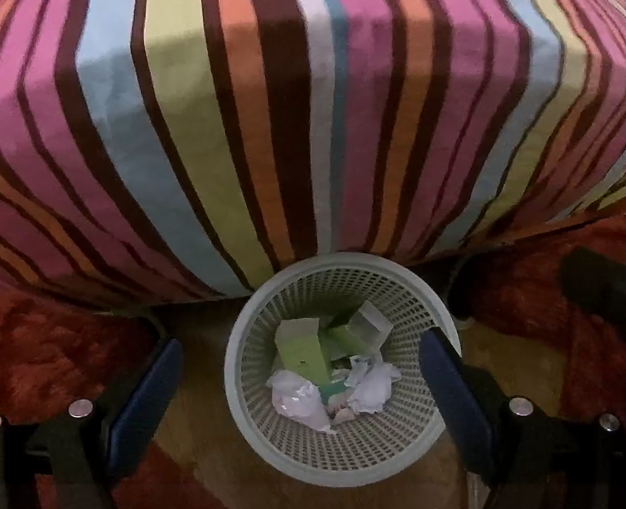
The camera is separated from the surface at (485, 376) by 3.2 in.
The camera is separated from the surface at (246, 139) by 7.3 in.
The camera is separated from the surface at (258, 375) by 15.8 in.
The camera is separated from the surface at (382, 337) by 17.5 in.
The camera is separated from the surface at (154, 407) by 3.3 in.
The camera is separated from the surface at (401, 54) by 6.2 in.
